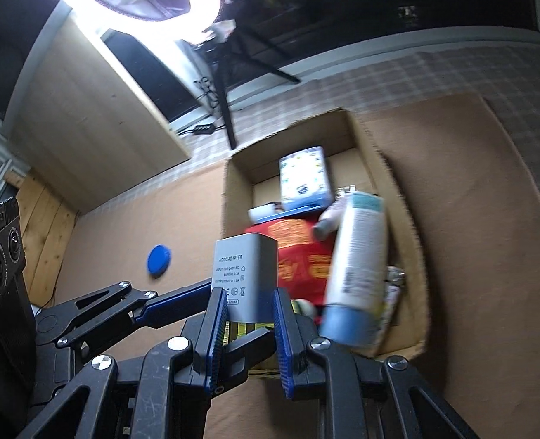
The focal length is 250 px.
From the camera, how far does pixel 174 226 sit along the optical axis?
0.409 meters

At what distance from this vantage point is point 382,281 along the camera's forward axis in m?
0.193

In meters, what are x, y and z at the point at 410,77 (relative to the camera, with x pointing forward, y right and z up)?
(0.319, 0.231, 0.229)

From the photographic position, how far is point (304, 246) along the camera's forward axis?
222 mm

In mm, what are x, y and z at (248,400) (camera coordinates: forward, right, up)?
(217, -19, -189)

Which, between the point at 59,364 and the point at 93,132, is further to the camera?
the point at 93,132

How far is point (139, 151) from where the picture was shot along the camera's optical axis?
1.595 feet

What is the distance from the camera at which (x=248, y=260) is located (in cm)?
13.1

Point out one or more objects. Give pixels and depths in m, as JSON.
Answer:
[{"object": "patterned tissue pack", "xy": [303, 176], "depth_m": 0.276}, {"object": "red packet", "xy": [301, 261], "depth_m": 0.217}, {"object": "tripod", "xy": [221, 92], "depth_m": 0.379}, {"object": "open cardboard box", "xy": [235, 187], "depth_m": 0.309}]

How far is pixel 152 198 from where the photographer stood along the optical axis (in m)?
0.494

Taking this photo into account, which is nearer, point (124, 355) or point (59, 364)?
point (59, 364)

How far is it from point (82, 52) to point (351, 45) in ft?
1.663

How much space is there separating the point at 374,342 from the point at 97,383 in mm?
193

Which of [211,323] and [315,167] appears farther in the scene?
[315,167]

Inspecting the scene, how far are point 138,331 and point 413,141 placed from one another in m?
0.477

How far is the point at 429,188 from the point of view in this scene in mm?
234

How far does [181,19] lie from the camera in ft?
0.841

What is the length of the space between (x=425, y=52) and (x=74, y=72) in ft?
2.174
